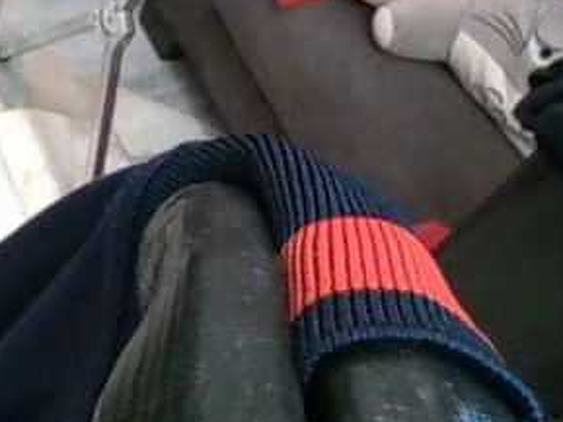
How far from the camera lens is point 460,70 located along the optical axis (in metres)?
1.262

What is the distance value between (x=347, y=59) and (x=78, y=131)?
48.6 centimetres

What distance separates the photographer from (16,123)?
1287 millimetres

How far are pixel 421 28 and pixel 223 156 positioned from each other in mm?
1178

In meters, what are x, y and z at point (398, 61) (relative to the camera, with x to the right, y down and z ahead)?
(0.184, -0.240, 1.255)

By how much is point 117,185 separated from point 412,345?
0.070m

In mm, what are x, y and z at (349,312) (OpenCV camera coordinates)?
(6, 8, 66)

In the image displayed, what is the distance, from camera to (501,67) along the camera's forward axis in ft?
4.048

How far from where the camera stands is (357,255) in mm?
73

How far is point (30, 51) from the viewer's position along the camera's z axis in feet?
4.242

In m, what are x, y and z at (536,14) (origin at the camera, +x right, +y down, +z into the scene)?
(0.391, -0.305, 1.228)

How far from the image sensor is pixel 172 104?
155.6cm

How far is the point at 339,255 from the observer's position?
0.073 metres

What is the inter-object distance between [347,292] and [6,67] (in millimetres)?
1394

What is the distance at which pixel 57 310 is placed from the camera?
12.1 cm

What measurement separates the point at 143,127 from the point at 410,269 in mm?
1435

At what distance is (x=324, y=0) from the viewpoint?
1294 mm
